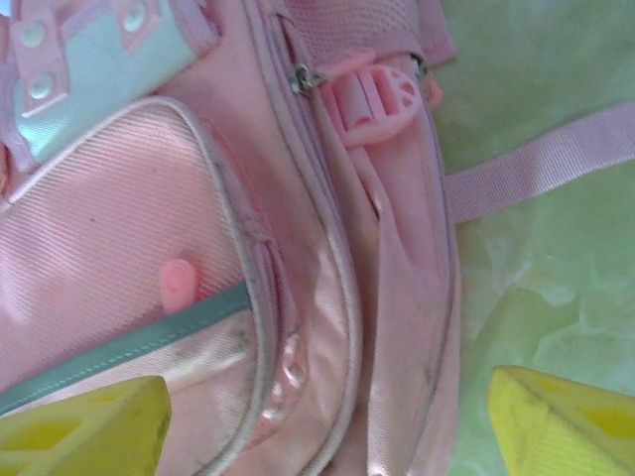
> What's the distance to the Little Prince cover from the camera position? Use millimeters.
can't see any Little Prince cover
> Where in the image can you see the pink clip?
(382, 94)
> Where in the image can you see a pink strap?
(536, 164)
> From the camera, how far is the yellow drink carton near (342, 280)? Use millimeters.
not found
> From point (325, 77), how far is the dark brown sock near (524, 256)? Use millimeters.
not in the image
